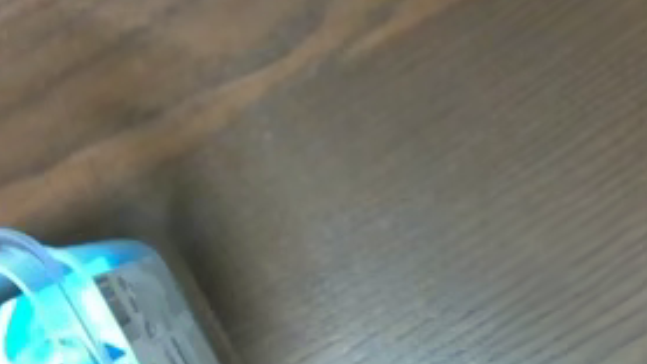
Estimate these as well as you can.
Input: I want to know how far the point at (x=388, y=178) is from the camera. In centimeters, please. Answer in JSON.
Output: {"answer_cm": 29.4}
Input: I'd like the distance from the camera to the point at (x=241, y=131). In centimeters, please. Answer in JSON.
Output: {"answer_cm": 30.3}
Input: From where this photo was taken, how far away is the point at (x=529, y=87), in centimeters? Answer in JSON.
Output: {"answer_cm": 28.3}
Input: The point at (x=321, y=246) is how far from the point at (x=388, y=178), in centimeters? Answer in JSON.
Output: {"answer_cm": 3.7}
